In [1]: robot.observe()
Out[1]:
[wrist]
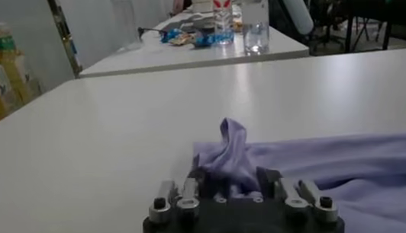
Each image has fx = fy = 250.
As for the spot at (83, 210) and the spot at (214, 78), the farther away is the spot at (214, 78).
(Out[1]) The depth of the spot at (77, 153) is three hundred eight millimetres.
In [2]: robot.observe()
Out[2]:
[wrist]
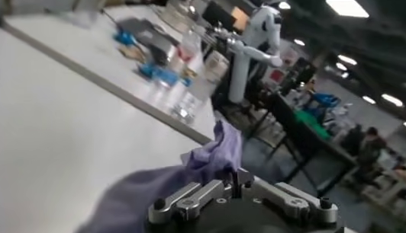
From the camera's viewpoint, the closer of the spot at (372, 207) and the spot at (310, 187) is the spot at (310, 187).
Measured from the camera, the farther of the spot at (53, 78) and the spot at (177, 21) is the spot at (177, 21).
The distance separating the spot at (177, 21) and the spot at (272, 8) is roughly eight hundred two millimetres.
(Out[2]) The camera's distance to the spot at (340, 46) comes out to six thousand seven hundred seventy-one millimetres.
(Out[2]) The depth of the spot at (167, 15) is two thousand one hundred nine millimetres.
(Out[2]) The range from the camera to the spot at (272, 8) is two thousand fifty-five millimetres.
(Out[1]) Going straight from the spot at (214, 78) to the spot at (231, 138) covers two hundred forty-six millimetres.
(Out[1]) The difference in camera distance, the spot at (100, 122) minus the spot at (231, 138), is one hundred four millimetres.
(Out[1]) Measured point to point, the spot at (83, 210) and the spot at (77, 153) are one hundred five millimetres apart.
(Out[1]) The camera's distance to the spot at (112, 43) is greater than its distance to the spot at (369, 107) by two thousand two hundred eleven millimetres.
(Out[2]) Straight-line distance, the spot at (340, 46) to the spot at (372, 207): four thousand four hundred fifteen millimetres.
